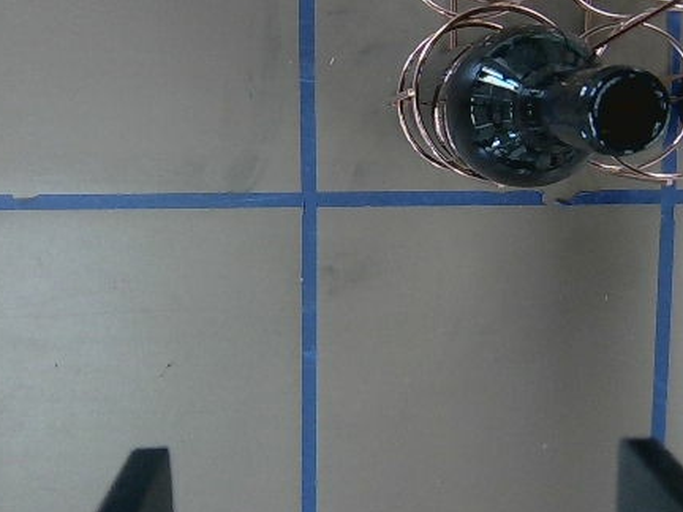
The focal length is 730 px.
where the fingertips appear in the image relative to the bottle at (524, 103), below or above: below
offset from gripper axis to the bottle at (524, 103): 6 cm right, 8 cm up
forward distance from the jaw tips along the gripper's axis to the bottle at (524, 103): 14 cm
